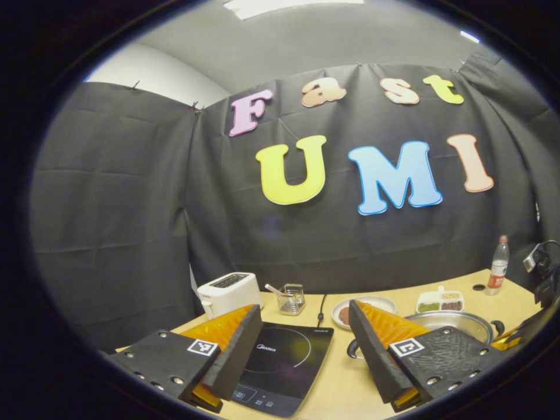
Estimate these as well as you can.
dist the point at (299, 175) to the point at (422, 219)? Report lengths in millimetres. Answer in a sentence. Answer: The Euclidean distance from the point at (299, 175) to the point at (422, 219) measures 599 mm.
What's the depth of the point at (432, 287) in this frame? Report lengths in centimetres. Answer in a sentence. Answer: The range from the camera to the point at (432, 287) is 50.5 cm.
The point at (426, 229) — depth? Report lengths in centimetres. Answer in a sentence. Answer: The distance between the lens and the point at (426, 229) is 60.8 cm.
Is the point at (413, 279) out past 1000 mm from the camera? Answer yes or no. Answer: no
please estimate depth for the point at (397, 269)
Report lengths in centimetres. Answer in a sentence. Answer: The distance from the camera to the point at (397, 269) is 64.8 cm.
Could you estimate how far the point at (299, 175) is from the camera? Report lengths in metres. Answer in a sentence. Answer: The distance from the camera to the point at (299, 175) is 0.843 m.
